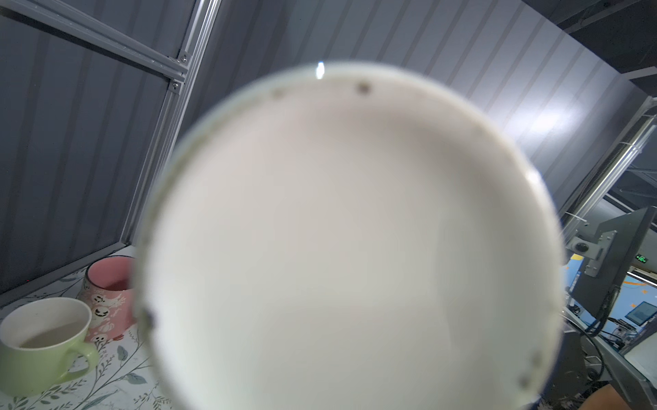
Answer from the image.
The scene depth at the spot at (130, 306) is 0.414 metres.
From the viewpoint of this photo, the spot at (282, 57) is 0.549 metres away.
In the comparison between the spot at (153, 155) and the spot at (154, 85), the closer to the camera is the spot at (154, 85).
Out of the spot at (85, 155) and the spot at (559, 131), the one further from the camera is the spot at (559, 131).
The camera is separated from the spot at (253, 84) by 0.565 metres.
The actual distance between the spot at (130, 306) and the spot at (153, 155) is close to 0.351 metres.
The vector from the spot at (85, 155) to the spot at (253, 84) has a length of 0.360 metres.
